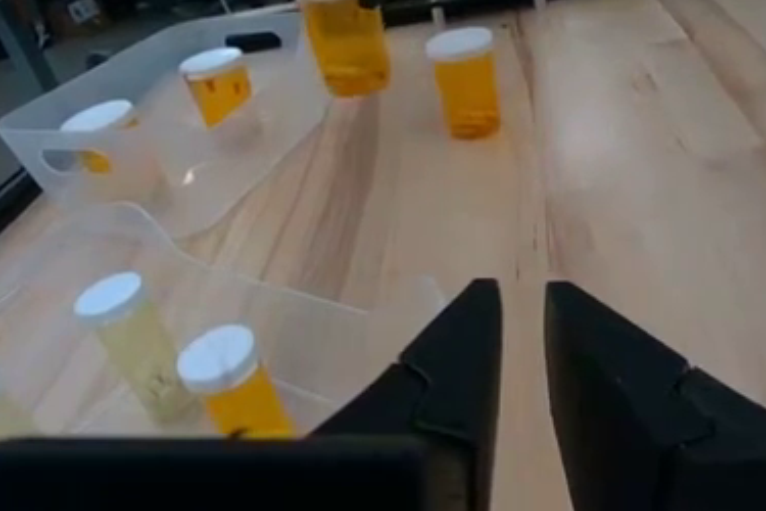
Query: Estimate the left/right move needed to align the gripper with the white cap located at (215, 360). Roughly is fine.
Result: 10 centimeters left.
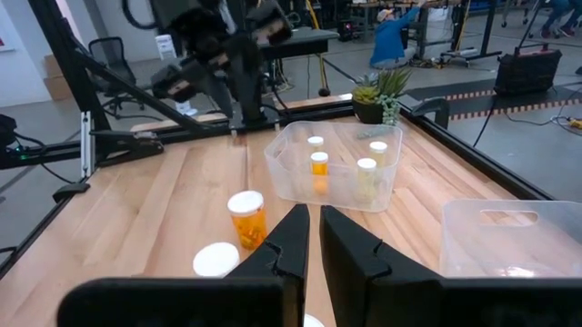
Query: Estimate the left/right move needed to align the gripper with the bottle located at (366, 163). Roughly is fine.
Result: 10 centimeters right.
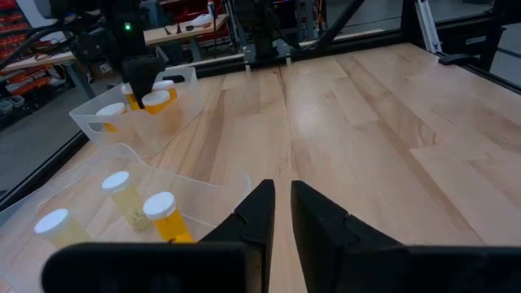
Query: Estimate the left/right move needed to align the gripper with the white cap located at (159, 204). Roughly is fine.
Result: 10 centimeters left.
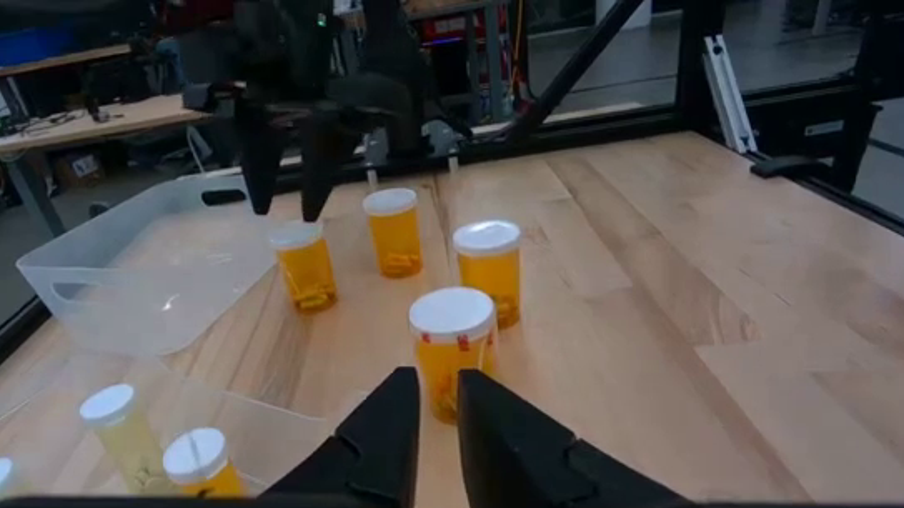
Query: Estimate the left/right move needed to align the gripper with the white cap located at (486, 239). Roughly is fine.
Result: 5 centimeters right.
